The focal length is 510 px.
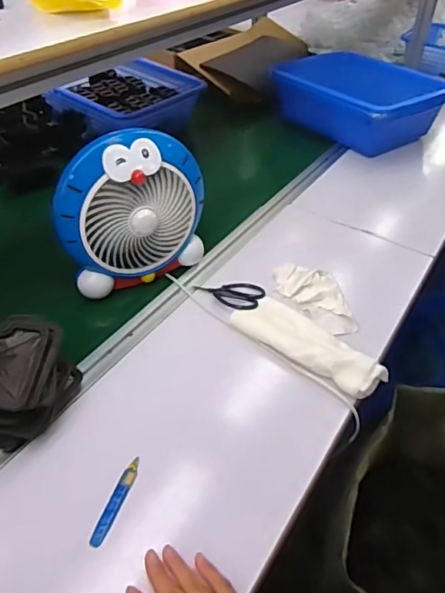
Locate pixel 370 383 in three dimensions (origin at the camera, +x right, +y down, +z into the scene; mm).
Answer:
(194, 113, 673)

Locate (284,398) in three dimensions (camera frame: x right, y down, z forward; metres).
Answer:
(0.166, 0.268, 1.376)

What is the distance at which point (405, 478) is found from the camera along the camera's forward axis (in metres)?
1.014

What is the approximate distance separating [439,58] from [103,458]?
1475mm

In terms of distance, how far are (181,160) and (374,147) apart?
57.6 centimetres

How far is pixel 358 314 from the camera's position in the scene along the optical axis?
4.503 feet

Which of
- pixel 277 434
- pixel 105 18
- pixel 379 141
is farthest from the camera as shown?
pixel 277 434

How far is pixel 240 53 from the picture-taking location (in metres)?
1.578

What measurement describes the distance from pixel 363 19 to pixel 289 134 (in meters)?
0.656

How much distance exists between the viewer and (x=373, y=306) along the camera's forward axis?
1.345 m

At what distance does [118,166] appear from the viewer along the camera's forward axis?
694 mm

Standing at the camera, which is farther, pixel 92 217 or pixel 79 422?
pixel 79 422

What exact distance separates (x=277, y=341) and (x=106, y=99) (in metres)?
0.770

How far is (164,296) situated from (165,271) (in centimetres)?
4.7

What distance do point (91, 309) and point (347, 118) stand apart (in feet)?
2.386

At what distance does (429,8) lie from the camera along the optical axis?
132.3 cm

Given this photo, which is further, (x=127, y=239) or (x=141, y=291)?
(x=141, y=291)

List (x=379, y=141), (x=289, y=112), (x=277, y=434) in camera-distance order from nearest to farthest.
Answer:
(x=379, y=141), (x=289, y=112), (x=277, y=434)

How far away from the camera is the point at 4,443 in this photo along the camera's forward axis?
0.608 m

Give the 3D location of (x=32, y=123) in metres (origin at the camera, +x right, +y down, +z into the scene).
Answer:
(-0.408, -0.373, 1.066)

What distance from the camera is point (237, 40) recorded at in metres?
1.586

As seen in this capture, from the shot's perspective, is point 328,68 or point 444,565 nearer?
point 444,565

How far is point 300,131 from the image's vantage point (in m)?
1.495
